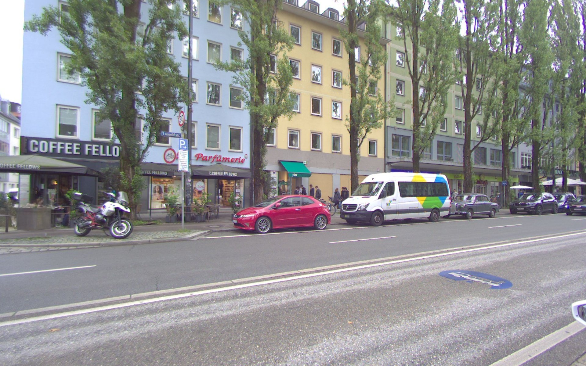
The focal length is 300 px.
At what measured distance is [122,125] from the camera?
13.6 m

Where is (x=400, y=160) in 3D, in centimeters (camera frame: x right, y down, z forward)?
(1046, -235, 2975)

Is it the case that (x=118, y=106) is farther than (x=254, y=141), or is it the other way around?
(x=254, y=141)

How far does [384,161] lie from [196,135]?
18.5m

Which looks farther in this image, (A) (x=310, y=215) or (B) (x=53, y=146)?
(B) (x=53, y=146)

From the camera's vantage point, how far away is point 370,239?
9.20m

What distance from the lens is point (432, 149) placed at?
3405 cm

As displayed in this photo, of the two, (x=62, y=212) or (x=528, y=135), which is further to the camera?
(x=528, y=135)

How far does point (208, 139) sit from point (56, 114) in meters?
8.71

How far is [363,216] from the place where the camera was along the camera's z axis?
45.4 feet

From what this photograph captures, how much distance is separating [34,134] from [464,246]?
21195mm

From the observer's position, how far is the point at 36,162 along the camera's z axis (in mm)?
11902

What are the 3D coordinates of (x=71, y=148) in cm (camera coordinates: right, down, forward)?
(-1305, -208, 1750)

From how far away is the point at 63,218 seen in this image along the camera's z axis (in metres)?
12.3

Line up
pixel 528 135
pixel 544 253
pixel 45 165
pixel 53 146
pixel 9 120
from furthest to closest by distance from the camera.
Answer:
pixel 9 120 > pixel 528 135 > pixel 53 146 > pixel 45 165 > pixel 544 253

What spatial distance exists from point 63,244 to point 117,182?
584cm

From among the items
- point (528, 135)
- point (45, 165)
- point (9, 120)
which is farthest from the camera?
point (9, 120)

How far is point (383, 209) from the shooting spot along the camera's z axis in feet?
47.3

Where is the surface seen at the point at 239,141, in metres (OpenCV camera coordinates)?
(-4.25, -3.16, 22.90)

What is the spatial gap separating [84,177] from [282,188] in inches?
581

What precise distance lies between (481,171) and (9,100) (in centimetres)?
7568

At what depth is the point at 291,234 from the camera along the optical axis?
33.3 ft

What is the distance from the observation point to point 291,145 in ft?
82.6
